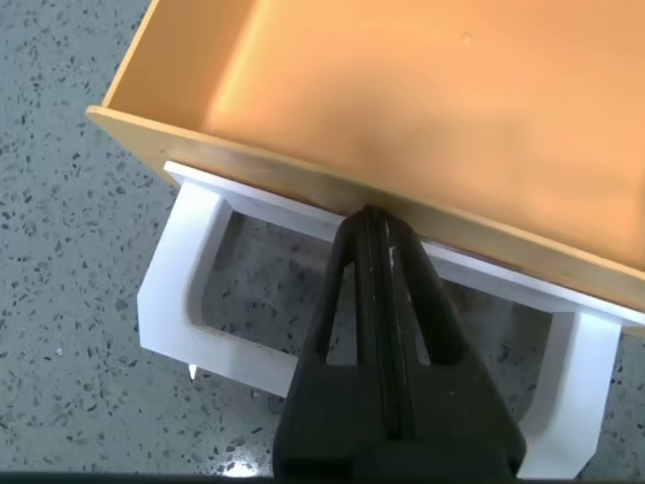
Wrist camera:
Input: dist the spot at pixel x=563, y=410 to the spot at pixel x=394, y=79? Use m.
Output: 0.132 metres.
Input: Which lies at a shorter distance from the camera: the spot at pixel x=446, y=156 or the spot at pixel x=196, y=324?
Output: The spot at pixel x=196, y=324.
Input: Where in the image do you see the handle, and how far from the camera (in m)? Answer 'N/A' if you can't see it.
Output: x=196, y=281, 0.145 metres
